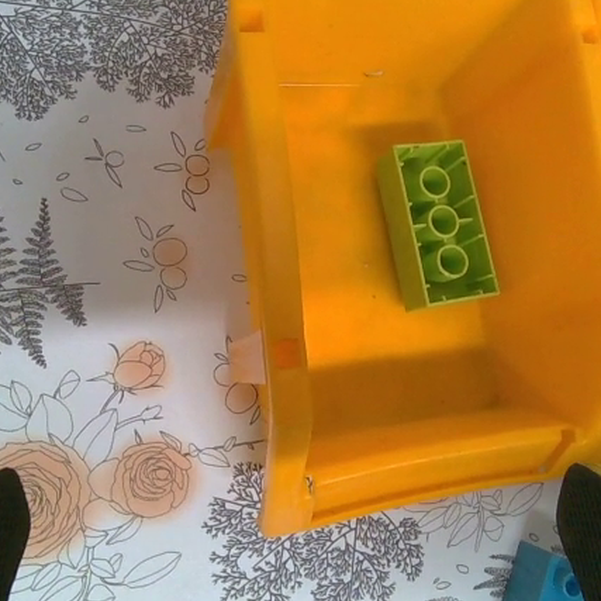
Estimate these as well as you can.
Swinging the camera left or right: which one points it more away from the green brick located at <431, 203>? -> left
Which way, left or right in the camera's view, would the green brick located at <431, 203> move if kicked on the side turned away from the blue lego located at <543, 597>? -> right
If the picture loses rows of pixels from its top, does the blue lego located at <543, 597> outlast the green brick located at <431, 203>? -> yes
Ignoring the half of the frame that the blue lego located at <543, 597> is missing from, which half remains to look at, left or right? -> right
